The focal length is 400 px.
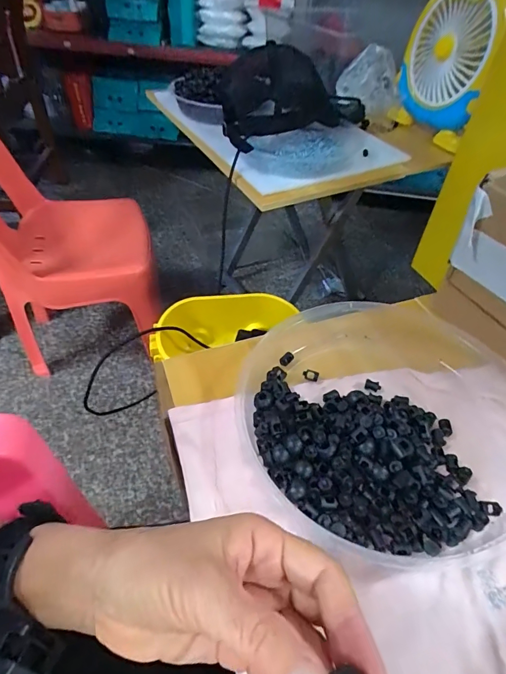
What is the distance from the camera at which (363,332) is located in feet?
1.332

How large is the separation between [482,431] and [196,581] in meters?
0.277

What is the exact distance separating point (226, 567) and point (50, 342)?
1.055m

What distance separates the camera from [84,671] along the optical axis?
376 mm

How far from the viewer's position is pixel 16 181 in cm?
89.5

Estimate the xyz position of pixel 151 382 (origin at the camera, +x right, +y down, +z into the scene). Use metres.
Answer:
(-0.260, 0.117, 1.009)

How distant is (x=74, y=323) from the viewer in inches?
44.44

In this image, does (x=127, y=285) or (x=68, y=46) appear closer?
(x=127, y=285)

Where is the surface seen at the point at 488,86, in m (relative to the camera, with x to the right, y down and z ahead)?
(0.381, -0.407, 0.641)

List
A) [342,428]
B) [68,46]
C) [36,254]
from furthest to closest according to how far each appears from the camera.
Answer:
1. [68,46]
2. [36,254]
3. [342,428]

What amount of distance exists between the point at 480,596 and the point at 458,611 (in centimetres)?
1.9

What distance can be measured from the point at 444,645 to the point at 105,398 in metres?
0.861

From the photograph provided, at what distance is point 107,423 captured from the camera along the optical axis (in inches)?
36.63

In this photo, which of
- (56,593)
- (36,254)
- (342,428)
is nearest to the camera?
(56,593)

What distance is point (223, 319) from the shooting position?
0.698m

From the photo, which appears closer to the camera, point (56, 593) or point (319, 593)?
point (319, 593)

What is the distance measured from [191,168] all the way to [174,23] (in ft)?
1.720

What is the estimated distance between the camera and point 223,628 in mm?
154

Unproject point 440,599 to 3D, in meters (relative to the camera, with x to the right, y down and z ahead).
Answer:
(0.120, 0.169, 0.254)

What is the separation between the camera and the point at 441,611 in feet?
0.819

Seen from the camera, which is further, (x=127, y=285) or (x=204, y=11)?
(x=204, y=11)

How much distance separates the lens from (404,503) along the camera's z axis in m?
0.283

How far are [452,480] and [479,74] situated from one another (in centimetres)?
70.4
